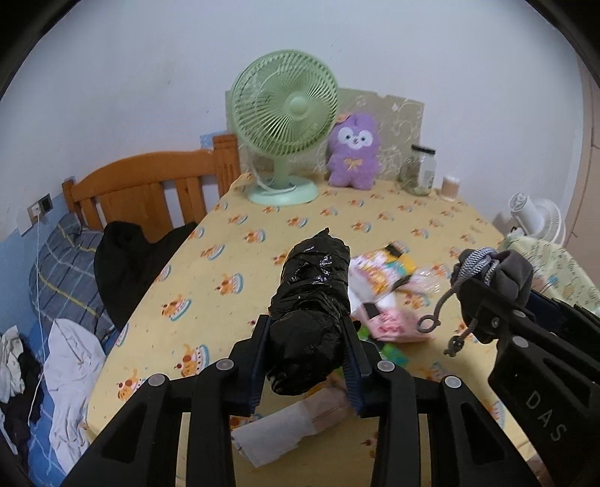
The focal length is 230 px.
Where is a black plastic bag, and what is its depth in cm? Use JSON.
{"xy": [315, 323], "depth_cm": 9.7}
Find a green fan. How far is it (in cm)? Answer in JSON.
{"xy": [284, 99], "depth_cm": 31.7}
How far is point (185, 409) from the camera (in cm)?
6.2
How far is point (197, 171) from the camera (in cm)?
63.6
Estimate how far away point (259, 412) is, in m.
0.158
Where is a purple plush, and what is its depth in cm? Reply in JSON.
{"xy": [353, 141], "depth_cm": 52.8}
